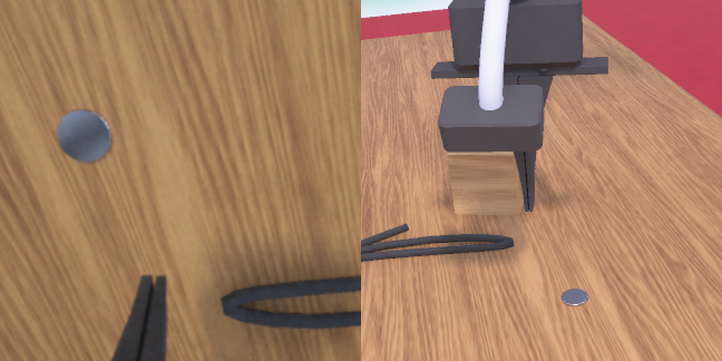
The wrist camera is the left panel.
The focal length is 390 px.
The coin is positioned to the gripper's left.
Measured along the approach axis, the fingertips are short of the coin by six centimetres.
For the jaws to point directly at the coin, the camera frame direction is up.
